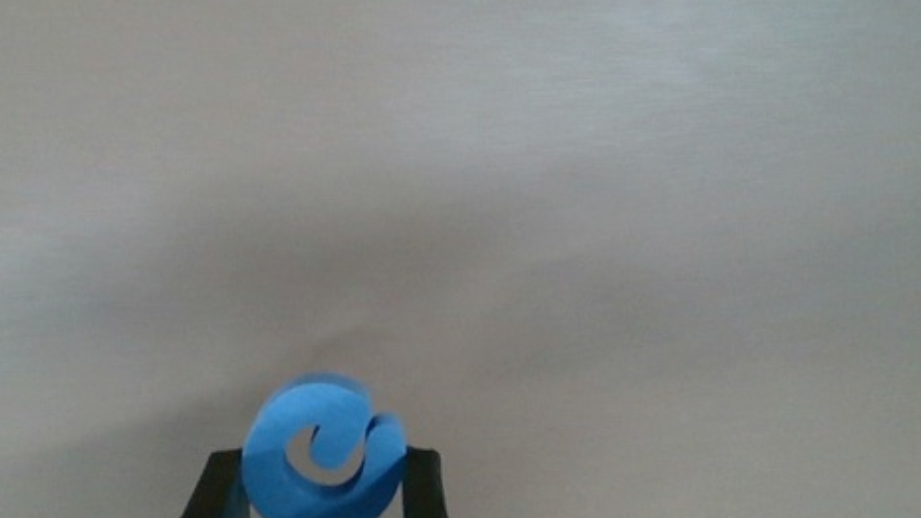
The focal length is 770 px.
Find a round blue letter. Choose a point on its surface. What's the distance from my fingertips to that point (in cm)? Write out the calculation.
Where the fingertips would meet: pixel (323, 489), depth ≈ 16.4 cm
Round blue letter: pixel (320, 457), depth ≈ 15.2 cm
Ahead = object depth − fingertip depth = 15.2 − 16.4 = -1.2 cm
Right of the fingertips ≈ 0.0 cm
Down from the fingertips ≈ -1.1 cm
Distance = √(ahead² + right² + down²) = √((-1.2)² + 0.0² + (-1.1)²) = 1.6 cm
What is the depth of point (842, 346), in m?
0.22
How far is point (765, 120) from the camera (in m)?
0.21
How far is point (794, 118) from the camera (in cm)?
21.0
